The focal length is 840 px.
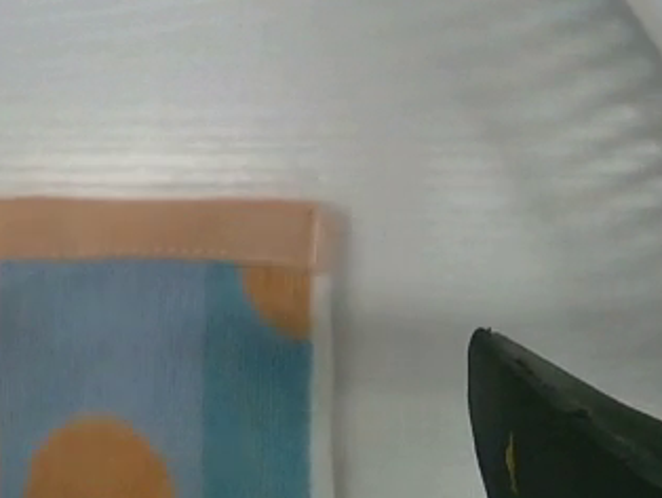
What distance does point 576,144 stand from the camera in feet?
0.687

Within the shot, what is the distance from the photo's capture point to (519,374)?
0.124m

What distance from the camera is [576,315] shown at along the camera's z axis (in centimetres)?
21.2

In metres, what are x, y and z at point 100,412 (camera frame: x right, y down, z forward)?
(-0.062, 0.044, 0.219)

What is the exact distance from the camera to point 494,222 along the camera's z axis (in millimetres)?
212

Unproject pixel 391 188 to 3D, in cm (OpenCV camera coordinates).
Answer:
(1.5, -1.5, 21.3)

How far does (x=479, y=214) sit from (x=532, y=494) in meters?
0.103

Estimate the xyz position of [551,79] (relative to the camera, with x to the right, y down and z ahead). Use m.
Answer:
(0.053, -0.041, 0.209)

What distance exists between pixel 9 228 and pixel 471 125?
0.407 feet

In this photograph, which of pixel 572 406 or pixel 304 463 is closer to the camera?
pixel 572 406

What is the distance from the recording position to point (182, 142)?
0.215 m

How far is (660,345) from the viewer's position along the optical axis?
0.692 ft

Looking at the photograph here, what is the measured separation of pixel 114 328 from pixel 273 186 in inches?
2.21

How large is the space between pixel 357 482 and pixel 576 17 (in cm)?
12.8

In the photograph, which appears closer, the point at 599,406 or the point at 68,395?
the point at 599,406

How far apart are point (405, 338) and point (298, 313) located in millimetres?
28

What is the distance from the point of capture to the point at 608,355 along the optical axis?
21.2cm

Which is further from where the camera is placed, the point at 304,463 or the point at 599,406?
the point at 304,463

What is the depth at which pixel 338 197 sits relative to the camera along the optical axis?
0.214 meters

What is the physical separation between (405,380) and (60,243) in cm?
9.8

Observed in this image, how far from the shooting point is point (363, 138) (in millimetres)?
212
